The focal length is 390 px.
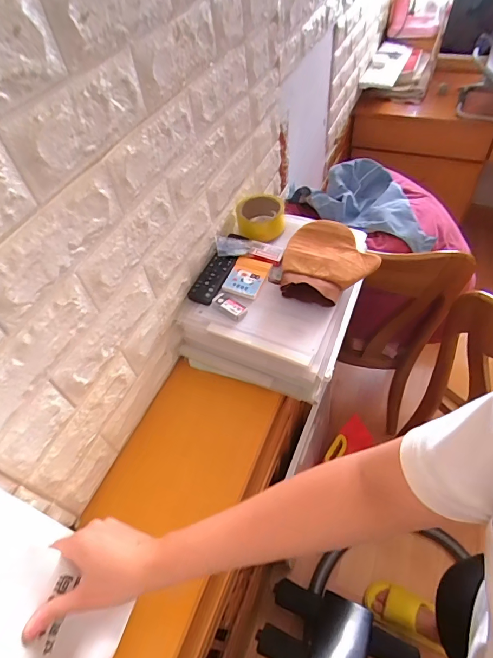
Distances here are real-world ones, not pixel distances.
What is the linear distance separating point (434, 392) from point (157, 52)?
3.489ft

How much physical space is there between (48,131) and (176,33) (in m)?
0.260

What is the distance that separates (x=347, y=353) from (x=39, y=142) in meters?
1.068

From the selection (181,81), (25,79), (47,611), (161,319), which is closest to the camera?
(25,79)

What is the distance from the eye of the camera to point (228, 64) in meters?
0.634

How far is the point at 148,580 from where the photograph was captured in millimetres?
376

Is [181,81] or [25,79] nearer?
[25,79]

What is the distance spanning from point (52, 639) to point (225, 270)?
1.760 feet

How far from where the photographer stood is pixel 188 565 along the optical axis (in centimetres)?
38.0

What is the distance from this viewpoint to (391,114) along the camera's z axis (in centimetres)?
154.0

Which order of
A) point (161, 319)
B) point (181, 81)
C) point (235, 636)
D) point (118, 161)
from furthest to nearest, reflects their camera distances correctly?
point (235, 636), point (161, 319), point (181, 81), point (118, 161)

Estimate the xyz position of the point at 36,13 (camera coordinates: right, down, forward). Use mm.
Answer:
(-173, -260, 321)

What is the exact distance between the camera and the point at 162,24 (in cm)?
46.8

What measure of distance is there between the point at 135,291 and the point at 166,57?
0.971ft

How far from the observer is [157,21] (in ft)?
1.506

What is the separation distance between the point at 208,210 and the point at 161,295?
7.26 inches

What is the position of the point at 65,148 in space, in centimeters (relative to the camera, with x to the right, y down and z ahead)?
(-17.6, -17.6, 37.9)

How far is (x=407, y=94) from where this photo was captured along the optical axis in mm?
1509

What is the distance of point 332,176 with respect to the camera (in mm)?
961

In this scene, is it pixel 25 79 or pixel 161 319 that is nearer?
pixel 25 79

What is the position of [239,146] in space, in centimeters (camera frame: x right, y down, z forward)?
(-1.3, -34.0, 72.6)

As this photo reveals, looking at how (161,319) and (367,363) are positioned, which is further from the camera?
(367,363)

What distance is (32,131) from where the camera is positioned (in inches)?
13.49
